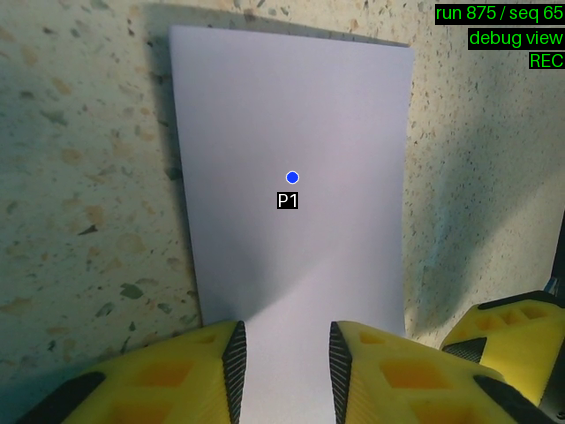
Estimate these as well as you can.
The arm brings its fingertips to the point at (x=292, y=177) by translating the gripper zero centimetres right, four centimetres up and two centimetres forward.
